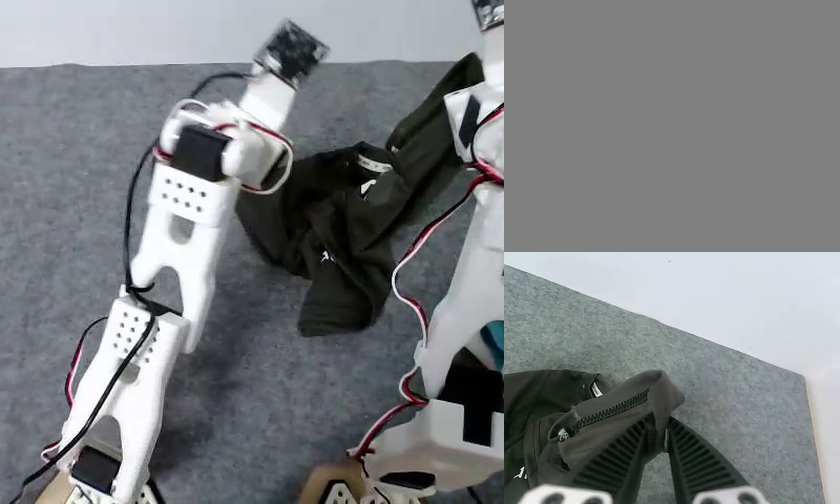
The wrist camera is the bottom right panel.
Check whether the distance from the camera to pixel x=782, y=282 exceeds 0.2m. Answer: yes
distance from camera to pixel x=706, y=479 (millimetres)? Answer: Estimated at 86mm.
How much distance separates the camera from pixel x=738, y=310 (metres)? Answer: 0.417m from the camera.
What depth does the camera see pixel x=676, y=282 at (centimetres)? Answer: Close to 38.3cm.
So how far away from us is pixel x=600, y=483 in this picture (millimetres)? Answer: Roughly 82mm from the viewpoint.
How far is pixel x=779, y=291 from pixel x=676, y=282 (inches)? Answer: 6.4in
